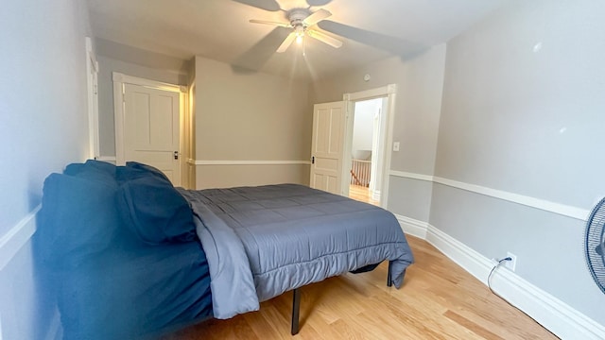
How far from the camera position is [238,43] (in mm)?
3223

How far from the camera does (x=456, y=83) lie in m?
2.78

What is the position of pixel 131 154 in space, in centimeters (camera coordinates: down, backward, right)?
(-25, -402, -272)

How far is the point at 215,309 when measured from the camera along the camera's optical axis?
1144 mm

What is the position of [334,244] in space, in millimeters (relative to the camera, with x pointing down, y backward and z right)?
(475, -1613, 203)

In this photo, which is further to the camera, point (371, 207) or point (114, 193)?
point (371, 207)

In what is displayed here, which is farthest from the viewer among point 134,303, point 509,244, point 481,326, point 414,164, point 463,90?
point 414,164

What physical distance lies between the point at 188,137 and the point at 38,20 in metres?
3.37

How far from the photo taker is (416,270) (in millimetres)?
2391

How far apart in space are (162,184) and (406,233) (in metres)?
3.11

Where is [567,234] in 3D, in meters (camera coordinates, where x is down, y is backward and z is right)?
(0.41, -1.61, 1.69)

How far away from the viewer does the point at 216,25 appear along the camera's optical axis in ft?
8.95

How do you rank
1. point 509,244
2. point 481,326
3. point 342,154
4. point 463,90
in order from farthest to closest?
point 342,154, point 463,90, point 509,244, point 481,326

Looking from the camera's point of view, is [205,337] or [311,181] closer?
[205,337]

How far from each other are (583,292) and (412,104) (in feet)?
7.98

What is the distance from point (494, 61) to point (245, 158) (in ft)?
11.6

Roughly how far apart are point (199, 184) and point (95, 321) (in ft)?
10.5

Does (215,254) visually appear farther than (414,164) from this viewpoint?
No

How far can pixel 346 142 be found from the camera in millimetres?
4145

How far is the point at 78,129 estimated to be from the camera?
207 centimetres

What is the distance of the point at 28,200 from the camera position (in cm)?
96

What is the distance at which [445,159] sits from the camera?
290cm

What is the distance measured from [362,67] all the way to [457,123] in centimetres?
179
